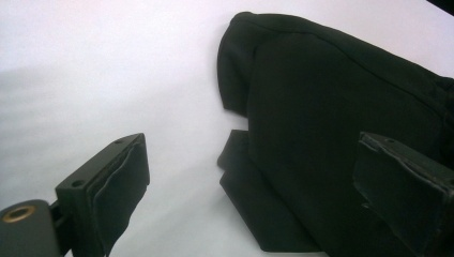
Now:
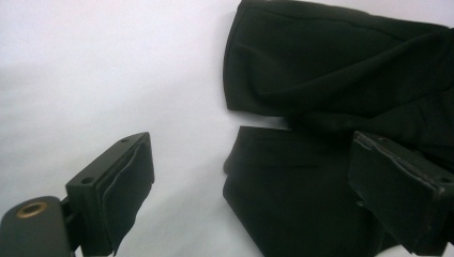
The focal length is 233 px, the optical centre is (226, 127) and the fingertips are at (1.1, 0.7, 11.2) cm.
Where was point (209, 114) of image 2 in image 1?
[207, 113]
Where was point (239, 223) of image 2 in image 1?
[239, 217]
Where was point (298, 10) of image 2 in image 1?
[279, 23]
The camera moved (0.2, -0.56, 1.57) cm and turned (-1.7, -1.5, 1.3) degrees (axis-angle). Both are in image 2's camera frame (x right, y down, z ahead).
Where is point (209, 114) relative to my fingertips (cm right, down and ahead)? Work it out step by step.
Same point in image 1: (207, 113)
Lens distortion: small
Corrected for the turn = (207, 113) rotated by (1.7, 1.5, -1.3) degrees = (213, 106)
Parallax in y = 106 - 114 = -8 px, too small to triangulate
Depth by eye ~ 17.0 cm
Right of the camera = (x - centre x) * depth / focal length = (209 - 226) * 17.0 / 233 = -1.2 cm
Down from the camera = (y - centre y) * depth / focal length = (114 - 127) * 17.0 / 233 = -0.9 cm
From the fingertips = (right, down, depth) - fingertips = (-1.2, -0.9, 17.0) - (1.1, 0.7, 11.2) = (-2.3, -1.6, 5.8) cm
Between the fingers? no
